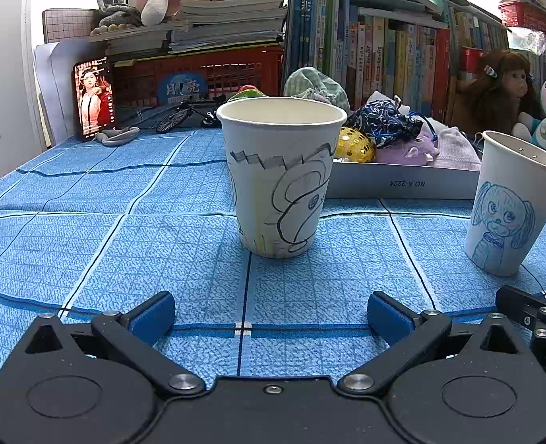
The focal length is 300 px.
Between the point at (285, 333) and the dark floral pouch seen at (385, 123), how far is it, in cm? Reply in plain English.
In the real scene, the dark floral pouch seen at (385, 123) and the point at (285, 333) are separated by 25.5 cm, point to point.
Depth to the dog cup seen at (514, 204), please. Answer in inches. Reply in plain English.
The estimated depth of the dog cup seen at (514, 204) from the camera is 5.7 in.
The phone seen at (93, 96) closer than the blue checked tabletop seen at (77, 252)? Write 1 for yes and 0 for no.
0
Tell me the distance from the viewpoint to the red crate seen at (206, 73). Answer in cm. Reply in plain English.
Seen from the camera, the red crate seen at (206, 73) lies at a depth of 50.5 cm.
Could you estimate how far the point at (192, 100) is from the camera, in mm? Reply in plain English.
Along the camera's viewing axis, the point at (192, 100) is 510 mm out.
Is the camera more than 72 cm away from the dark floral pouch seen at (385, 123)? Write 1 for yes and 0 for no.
0
